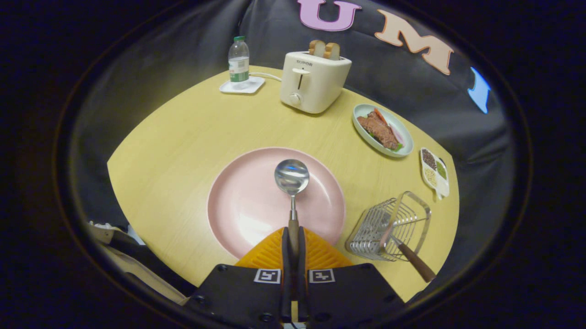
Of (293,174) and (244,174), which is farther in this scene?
(244,174)

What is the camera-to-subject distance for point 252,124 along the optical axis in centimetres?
32.6

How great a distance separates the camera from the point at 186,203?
0.21m

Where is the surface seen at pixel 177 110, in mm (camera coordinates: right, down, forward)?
(-393, -227, 339)

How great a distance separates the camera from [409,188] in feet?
0.93

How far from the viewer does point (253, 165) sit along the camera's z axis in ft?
0.83

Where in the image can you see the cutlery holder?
(389, 226)

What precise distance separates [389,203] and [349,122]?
276mm

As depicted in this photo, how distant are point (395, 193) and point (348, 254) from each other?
18.1 centimetres

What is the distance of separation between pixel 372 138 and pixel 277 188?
0.26m

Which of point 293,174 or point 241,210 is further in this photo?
point 241,210

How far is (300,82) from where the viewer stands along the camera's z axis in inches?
11.07

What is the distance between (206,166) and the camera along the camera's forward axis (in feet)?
0.84

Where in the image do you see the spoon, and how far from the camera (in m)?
(292, 183), 0.193 m

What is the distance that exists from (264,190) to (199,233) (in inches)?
5.83

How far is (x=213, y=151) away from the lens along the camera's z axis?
0.28 metres

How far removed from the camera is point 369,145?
0.33 metres

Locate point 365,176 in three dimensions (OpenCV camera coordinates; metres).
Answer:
(0.142, 0.015, 0.284)

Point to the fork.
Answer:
(414,260)

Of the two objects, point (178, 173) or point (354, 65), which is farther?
point (354, 65)
